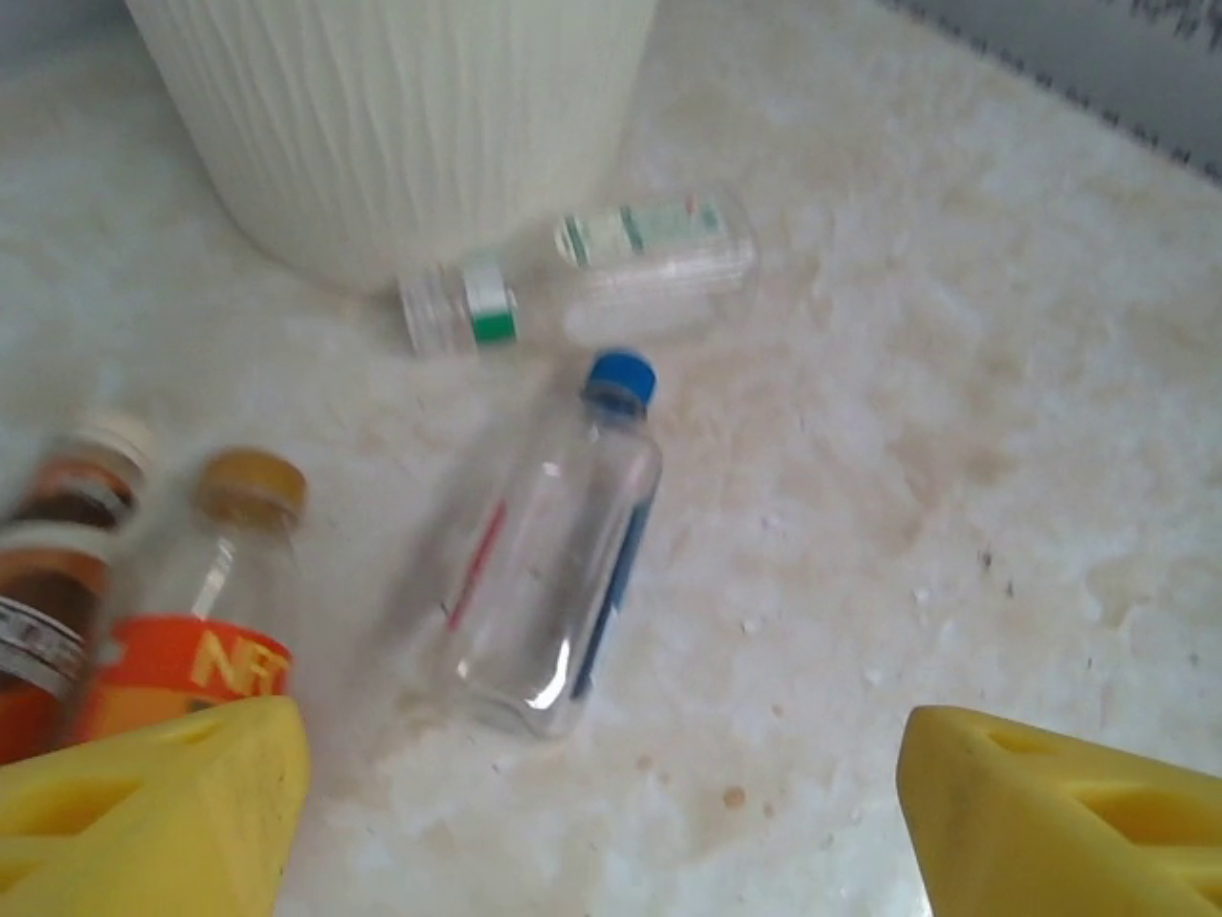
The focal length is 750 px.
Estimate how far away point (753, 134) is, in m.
0.478
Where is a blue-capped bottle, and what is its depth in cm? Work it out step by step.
Position in the image: (531, 606)
Edge pixels: (492, 721), (621, 349)
Size in pixels = √((621 − 492)² + (721 − 349)²) = 394 px
Actual size ≈ 16.2 cm
Distance from the camera = focal length × actual size / size in pixels = 750 × 16.2 / 394 = 30.8 cm
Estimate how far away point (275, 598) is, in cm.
29.8
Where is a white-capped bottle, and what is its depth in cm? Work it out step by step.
Position in the image: (646, 268)
Edge pixels: (404, 316), (755, 248)
Size in pixels = √((755 − 404)² + (316 − 248)²) = 358 px
Actual size ≈ 16.2 cm
Distance from the camera = focal length × actual size / size in pixels = 750 × 16.2 / 358 = 33.9 cm
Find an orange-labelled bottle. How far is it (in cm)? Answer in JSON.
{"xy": [205, 639], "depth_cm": 23.4}
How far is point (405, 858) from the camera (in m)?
0.260
